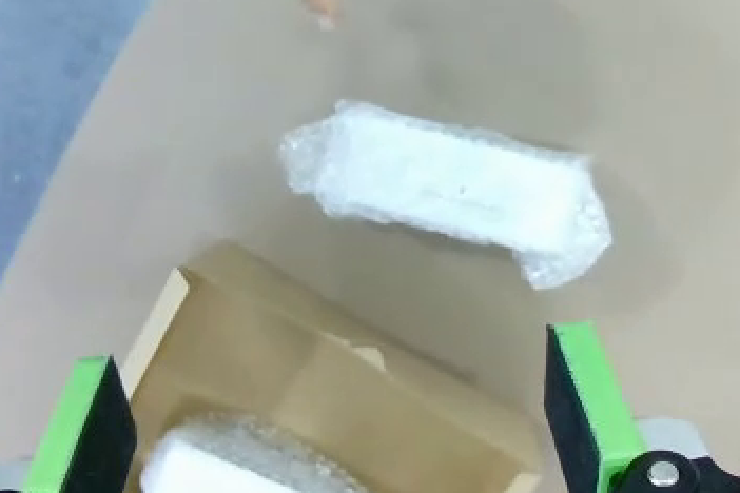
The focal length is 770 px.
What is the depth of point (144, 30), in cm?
51.4
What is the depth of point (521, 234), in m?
0.402
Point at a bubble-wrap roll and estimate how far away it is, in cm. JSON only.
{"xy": [450, 192], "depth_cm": 40.8}
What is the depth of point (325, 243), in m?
0.501
